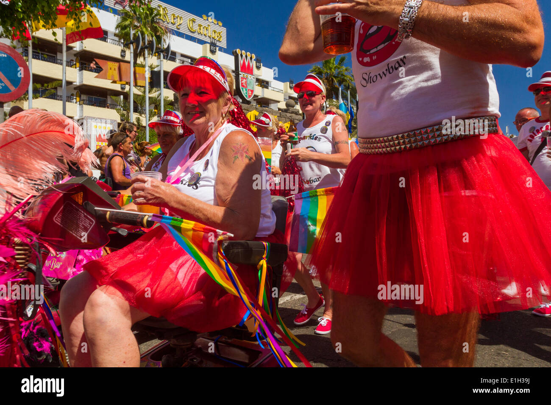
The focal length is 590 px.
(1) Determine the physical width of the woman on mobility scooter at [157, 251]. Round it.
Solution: 0.5 meters
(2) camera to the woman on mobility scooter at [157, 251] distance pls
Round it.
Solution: 1.9 meters
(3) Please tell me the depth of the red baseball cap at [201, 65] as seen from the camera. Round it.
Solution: 2.1 meters
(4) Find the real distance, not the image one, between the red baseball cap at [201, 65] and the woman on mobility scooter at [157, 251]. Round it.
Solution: 0.7 meters
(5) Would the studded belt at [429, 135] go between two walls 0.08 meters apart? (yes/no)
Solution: yes
